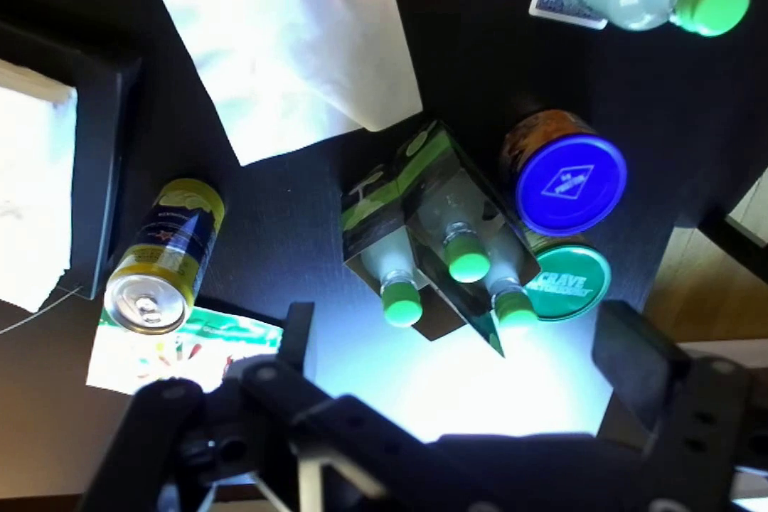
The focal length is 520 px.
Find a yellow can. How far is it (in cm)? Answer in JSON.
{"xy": [156, 278], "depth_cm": 34.3}
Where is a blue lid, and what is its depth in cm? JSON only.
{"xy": [570, 187], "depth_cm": 40.9}
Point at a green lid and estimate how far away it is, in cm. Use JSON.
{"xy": [567, 289], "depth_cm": 47.1}
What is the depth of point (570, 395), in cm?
64.6
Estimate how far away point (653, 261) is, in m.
0.533
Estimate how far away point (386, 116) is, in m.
0.417
